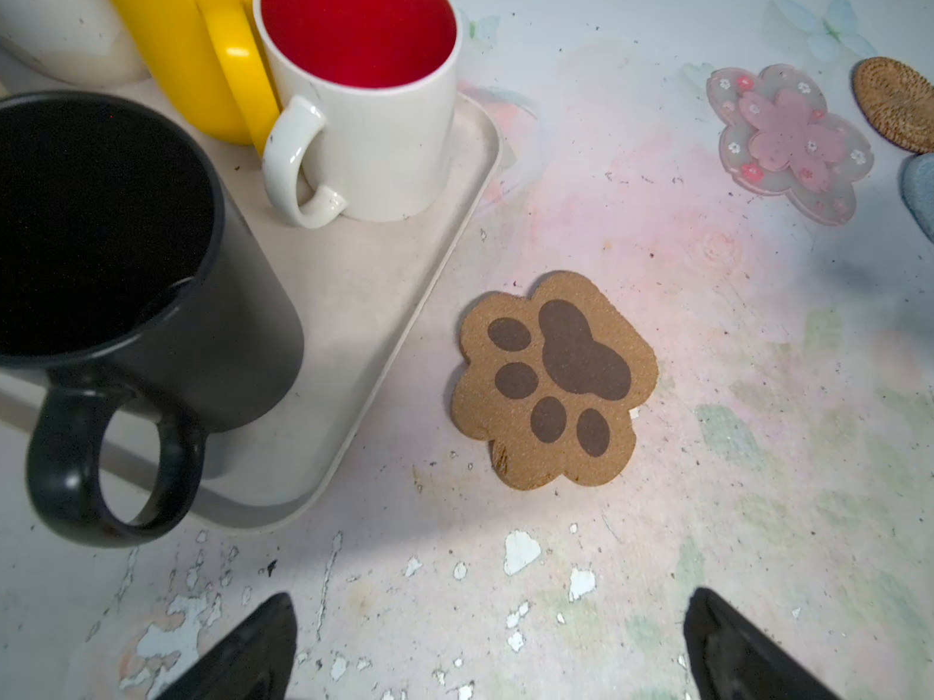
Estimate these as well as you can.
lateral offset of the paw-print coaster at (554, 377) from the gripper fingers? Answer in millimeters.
Right 37 mm.
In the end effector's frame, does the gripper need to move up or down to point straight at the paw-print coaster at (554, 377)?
Down.
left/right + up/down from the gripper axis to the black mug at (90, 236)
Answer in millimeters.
Left 152 mm, up 62 mm.
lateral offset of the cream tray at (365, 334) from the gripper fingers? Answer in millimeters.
Left 68 mm.
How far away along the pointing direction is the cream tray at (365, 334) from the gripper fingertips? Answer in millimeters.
137 mm.
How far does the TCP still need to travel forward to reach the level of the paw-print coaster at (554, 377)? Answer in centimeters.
14.1 cm.
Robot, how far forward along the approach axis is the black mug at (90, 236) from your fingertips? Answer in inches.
3.7 in.
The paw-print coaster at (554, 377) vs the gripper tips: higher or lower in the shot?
Higher.
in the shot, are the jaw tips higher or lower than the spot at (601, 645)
Higher.
